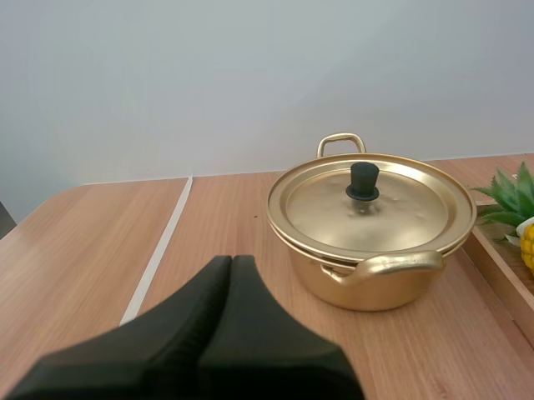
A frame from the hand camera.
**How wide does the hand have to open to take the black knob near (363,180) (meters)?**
0.021 meters

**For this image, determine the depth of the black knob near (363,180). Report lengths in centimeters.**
26.5 centimeters

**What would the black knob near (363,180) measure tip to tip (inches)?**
1.3 inches

